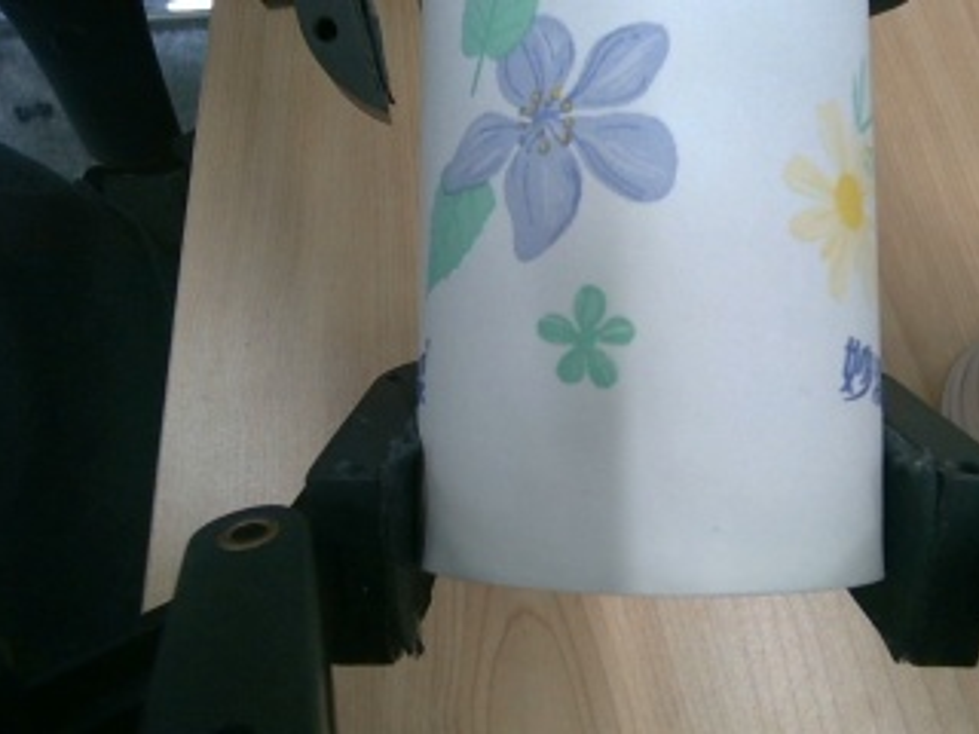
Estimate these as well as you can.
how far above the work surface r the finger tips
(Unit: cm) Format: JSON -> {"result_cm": 8.4}
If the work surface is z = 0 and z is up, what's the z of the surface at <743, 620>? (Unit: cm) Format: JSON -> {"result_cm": 0.0}
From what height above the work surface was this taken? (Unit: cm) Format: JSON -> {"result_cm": 18.9}
